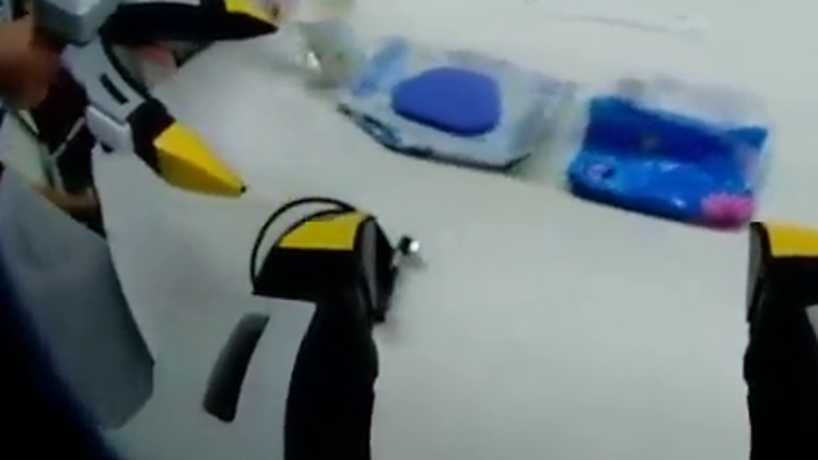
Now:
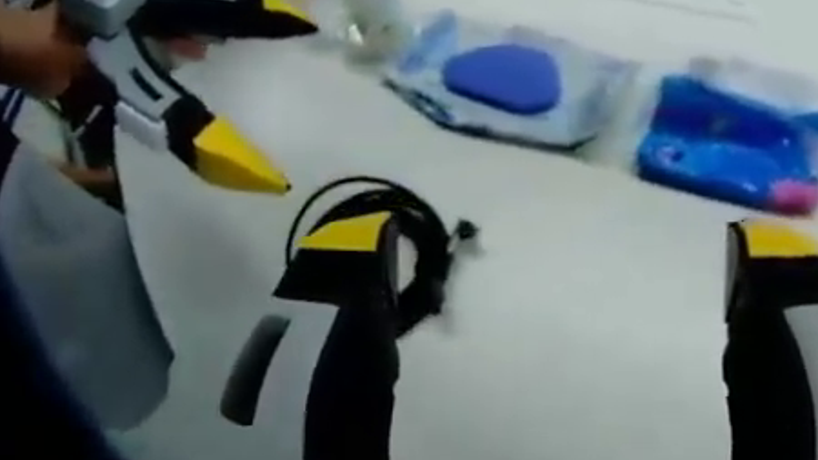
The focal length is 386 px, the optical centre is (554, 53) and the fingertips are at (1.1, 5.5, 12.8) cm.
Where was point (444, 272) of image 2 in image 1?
[390, 284]
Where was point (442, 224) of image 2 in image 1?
[388, 241]
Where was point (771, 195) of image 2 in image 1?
[702, 209]
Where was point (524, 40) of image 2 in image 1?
[468, 64]
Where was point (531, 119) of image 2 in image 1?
[472, 140]
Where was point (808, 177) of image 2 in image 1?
[741, 189]
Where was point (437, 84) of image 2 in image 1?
[386, 108]
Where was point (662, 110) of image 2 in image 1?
[592, 129]
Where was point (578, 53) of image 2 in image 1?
[519, 76]
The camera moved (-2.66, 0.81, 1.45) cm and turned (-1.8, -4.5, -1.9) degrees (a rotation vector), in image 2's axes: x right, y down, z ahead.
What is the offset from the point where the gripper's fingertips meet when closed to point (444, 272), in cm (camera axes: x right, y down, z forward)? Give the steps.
Same point in image 1: (390, 284)
Lens distortion: too large to triangulate
Depth ≈ 18.2 cm
Right of the camera ≈ -6.1 cm
Down from the camera ≈ 12.1 cm
Offset = (right, down, depth) - fingertips = (-6.1, 12.1, 18.2) - (1.1, 5.5, 12.8) = (-7.2, 6.6, 5.4) cm
Between the fingers? no
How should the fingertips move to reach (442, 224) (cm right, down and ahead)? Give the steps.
Same point in image 1: (388, 241)
Lens distortion: too large to triangulate
Depth ≈ 20.9 cm
Right of the camera ≈ -6.7 cm
Down from the camera ≈ 10.3 cm
Offset = (right, down, depth) - fingertips = (-6.7, 10.3, 20.9) - (1.1, 5.5, 12.8) = (-7.8, 4.8, 8.1) cm
Between the fingers? no
